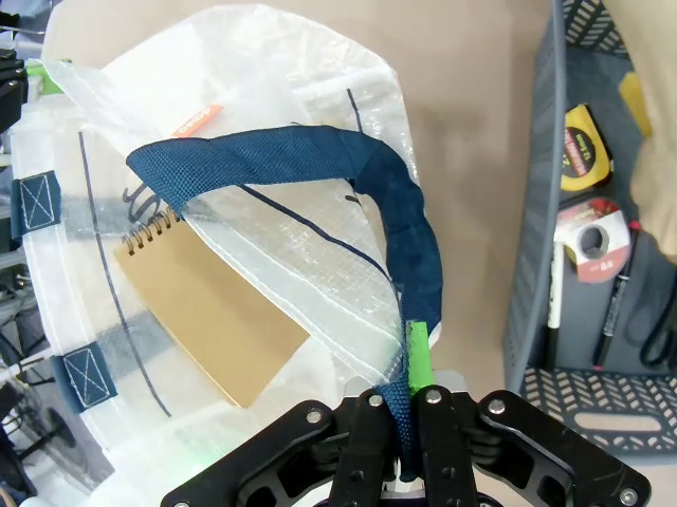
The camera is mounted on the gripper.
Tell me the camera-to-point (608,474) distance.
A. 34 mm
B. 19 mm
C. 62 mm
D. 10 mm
C
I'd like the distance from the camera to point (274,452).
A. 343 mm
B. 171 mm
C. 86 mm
C
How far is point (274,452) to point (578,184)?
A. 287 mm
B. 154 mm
A
